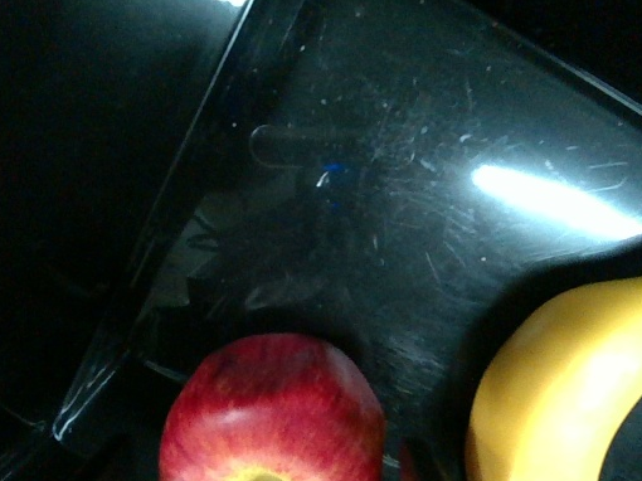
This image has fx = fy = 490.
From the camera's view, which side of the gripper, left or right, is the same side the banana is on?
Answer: right
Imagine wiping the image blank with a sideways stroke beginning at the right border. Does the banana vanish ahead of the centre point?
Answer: yes
